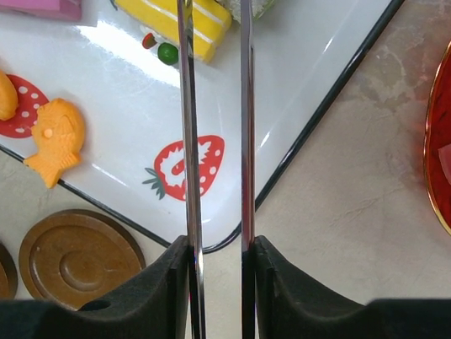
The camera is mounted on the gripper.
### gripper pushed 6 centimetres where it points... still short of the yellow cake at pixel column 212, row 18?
yes

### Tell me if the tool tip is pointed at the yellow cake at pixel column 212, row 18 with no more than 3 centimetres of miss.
no

